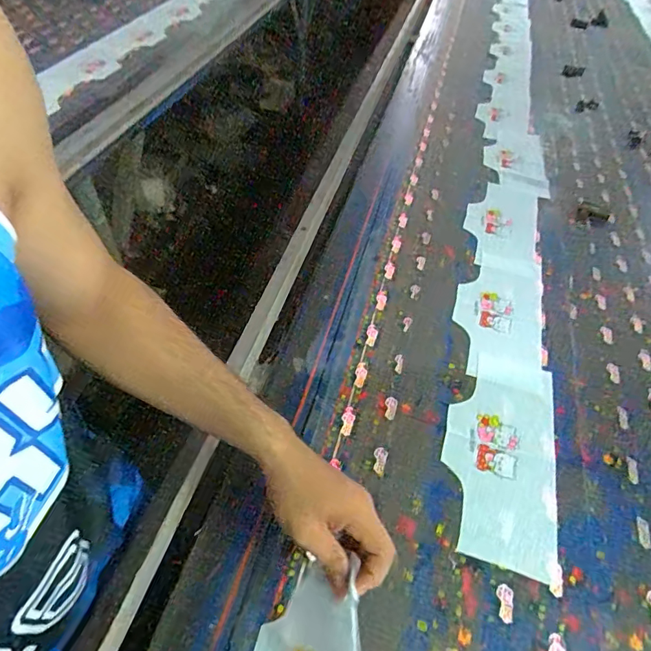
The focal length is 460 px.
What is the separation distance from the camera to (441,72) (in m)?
1.53

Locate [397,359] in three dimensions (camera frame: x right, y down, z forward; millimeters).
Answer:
(105, 50, 671)

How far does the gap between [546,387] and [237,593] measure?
0.48 metres

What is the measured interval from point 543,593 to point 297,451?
0.31 m

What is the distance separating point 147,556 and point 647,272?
93.8 cm

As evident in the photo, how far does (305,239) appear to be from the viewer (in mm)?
904

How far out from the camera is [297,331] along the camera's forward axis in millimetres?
702

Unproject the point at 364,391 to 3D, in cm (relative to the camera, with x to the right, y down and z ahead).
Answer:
(5.4, 9.1, 63.0)

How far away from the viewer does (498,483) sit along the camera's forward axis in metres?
0.55

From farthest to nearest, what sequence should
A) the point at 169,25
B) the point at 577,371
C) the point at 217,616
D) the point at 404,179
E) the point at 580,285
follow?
1. the point at 169,25
2. the point at 404,179
3. the point at 580,285
4. the point at 577,371
5. the point at 217,616

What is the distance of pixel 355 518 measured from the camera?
38.5 centimetres

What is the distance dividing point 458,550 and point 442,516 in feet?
0.12

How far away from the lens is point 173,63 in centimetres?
136.4

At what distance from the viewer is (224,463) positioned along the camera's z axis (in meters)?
0.49

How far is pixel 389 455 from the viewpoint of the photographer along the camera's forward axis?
1.865 feet

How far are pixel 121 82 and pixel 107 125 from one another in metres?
0.13

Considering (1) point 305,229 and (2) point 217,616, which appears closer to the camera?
(2) point 217,616

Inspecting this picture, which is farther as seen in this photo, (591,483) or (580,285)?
(580,285)

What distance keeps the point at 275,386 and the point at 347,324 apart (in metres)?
0.16

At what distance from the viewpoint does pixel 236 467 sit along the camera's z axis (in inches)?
19.30

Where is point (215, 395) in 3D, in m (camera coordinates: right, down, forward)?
(-0.098, 0.062, 0.408)

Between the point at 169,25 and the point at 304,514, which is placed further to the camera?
the point at 169,25

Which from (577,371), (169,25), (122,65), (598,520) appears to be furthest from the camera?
(169,25)
